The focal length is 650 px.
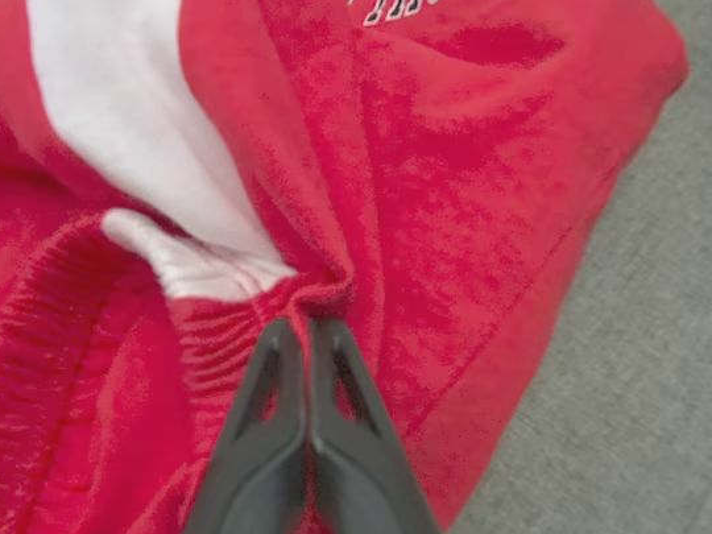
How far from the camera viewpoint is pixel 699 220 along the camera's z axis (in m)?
0.167

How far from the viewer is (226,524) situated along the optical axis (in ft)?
0.209

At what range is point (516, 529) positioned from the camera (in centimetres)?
12.5

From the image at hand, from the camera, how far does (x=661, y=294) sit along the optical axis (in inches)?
6.10

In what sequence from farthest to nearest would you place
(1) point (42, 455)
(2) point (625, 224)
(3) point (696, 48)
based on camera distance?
(3) point (696, 48) → (2) point (625, 224) → (1) point (42, 455)

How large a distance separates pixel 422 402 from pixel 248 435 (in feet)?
0.140

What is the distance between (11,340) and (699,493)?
0.135 m

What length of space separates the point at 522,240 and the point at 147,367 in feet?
0.237

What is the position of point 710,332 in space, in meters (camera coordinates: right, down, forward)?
(0.080, 0.015, 0.149)

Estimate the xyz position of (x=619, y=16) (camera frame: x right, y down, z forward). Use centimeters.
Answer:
(5.4, -5.1, 13.5)

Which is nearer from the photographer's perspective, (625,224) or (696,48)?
(625,224)

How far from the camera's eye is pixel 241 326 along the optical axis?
10.8 cm

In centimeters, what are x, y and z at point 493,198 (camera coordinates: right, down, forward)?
(2.6, -1.3, 12.2)

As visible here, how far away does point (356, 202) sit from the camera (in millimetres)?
120

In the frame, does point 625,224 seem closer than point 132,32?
No

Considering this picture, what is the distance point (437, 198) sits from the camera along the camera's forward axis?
125 millimetres

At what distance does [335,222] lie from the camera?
110 millimetres

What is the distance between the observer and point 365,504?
0.068 metres

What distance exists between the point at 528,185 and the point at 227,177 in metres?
0.055

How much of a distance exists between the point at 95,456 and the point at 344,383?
0.052m

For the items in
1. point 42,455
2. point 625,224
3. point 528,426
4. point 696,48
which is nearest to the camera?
point 42,455

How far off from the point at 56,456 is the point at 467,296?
79 millimetres

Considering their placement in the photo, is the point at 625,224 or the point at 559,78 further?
the point at 625,224
